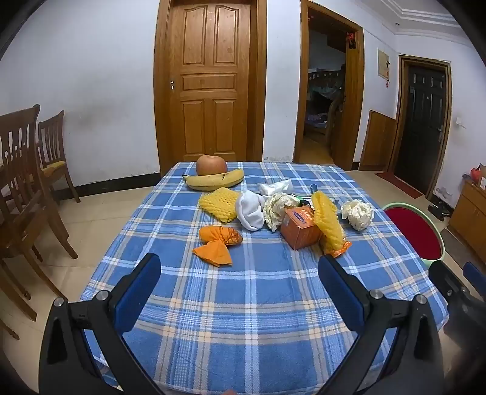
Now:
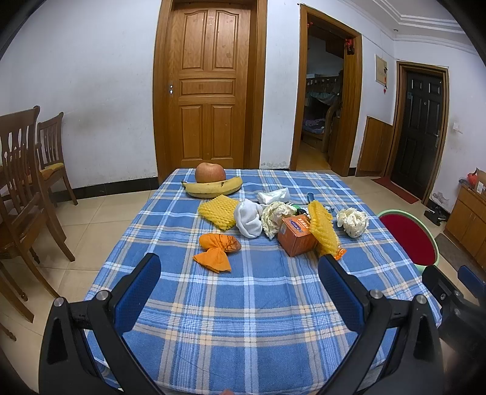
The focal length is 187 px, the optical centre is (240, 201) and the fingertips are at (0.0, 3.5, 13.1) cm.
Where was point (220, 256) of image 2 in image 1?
[221, 249]
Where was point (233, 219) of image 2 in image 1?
[235, 211]
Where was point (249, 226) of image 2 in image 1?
[251, 218]
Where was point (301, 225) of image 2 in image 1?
[305, 217]
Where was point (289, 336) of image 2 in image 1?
[292, 333]
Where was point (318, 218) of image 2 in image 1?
[323, 209]
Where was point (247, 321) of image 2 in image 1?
[248, 318]
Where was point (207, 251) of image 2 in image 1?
[208, 244]
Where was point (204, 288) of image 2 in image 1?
[204, 282]
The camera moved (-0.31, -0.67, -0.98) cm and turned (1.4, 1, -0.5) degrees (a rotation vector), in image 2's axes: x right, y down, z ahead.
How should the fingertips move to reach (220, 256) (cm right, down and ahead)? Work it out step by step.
Match in image 1: (221, 249)
Lens distortion: small
Without the rotation = (221, 249) rotated by (-1.4, -1, 0.5) degrees = (217, 254)
Parallax in x = 217 - 220 = -3 px, too small to triangulate
Depth ≈ 25.0 cm
Right of the camera ≈ -2.8 cm
Down from the camera ≈ 7.7 cm
From the fingertips = (right, down, depth) - fingertips = (-2.8, 7.7, 25.0) - (0.0, 3.5, 13.1) = (-2.8, 4.2, 11.9) cm
Is that point where the fingertips would close? no
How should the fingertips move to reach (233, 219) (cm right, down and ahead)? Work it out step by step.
Match in image 1: (235, 211)
Lens distortion: small
Without the rotation = (235, 211) rotated by (-1.4, -1, 0.5) degrees = (232, 216)
Parallax in y = 216 - 219 = -3 px, too small to triangulate
Depth ≈ 33.4 cm
Right of the camera = (x - centre x) * depth / focal length = (233 - 240) * 33.4 / 187 = -1.3 cm
Down from the camera = (y - centre y) * depth / focal length = (219 - 201) * 33.4 / 187 = 3.2 cm
From the fingertips = (right, down, depth) - fingertips = (-1.3, 3.2, 33.4) - (0.0, 3.5, 13.1) = (-1.3, -0.3, 20.3) cm
Is that point where the fingertips would close? no
